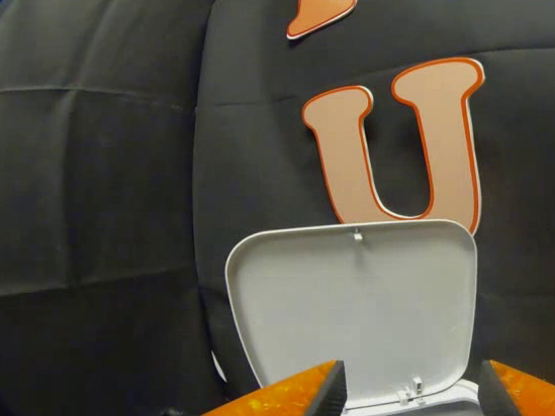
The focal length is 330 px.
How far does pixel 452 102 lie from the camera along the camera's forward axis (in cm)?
38.5

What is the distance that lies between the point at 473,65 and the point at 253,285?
411 mm

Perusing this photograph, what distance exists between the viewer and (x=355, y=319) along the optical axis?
256mm

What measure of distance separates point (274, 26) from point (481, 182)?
63.6cm

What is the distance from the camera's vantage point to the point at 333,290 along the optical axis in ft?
0.82

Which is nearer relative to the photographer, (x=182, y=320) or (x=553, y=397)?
(x=553, y=397)

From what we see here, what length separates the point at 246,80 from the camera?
70.7cm

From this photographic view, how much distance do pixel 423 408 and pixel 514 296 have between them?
261 mm

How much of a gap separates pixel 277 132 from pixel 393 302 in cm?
49.9

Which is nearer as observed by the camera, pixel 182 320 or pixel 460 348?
pixel 460 348

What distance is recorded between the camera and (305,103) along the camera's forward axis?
1.988 feet

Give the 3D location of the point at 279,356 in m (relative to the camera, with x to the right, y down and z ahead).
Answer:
(-0.009, 0.144, 0.258)

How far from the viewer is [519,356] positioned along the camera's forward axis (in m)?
0.39

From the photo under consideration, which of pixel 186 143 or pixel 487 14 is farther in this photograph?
pixel 186 143

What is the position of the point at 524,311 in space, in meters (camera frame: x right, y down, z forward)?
(0.365, 0.193, 0.369)

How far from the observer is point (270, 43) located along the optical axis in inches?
27.12

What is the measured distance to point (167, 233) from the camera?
0.73 metres

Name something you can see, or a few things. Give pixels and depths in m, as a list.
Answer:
- lid (353, 305): 0.254 m
